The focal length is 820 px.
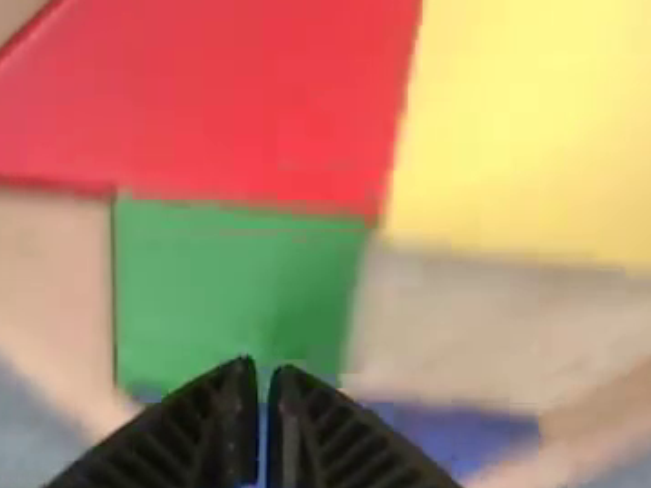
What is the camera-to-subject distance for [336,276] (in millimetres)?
136

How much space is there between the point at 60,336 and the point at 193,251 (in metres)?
0.030

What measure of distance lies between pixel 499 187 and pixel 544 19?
2.6 centimetres

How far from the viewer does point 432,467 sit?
103mm

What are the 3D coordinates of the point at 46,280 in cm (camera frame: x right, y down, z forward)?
(-4.7, 0.6, 13.6)

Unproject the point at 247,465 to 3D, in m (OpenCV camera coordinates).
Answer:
(-0.011, 0.032, 0.120)

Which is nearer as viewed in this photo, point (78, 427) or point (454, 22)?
point (454, 22)

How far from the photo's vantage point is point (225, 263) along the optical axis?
0.134 meters

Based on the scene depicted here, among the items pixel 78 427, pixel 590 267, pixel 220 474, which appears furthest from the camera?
pixel 78 427

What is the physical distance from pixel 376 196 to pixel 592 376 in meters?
0.052

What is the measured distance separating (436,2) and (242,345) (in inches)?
2.55

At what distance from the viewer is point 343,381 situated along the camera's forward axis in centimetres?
14.7

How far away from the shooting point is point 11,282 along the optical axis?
5.37 inches

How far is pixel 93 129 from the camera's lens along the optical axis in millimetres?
123

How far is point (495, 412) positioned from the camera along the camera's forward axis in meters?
0.150

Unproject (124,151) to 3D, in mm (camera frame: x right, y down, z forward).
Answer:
(-31, -14, 125)

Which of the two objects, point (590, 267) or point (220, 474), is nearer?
point (220, 474)

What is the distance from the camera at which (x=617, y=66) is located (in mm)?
118

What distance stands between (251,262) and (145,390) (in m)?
0.033

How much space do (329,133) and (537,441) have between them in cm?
7.0

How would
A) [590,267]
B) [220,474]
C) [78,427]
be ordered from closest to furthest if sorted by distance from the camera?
[220,474] < [590,267] < [78,427]

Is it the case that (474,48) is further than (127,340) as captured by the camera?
No

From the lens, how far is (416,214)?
0.130m
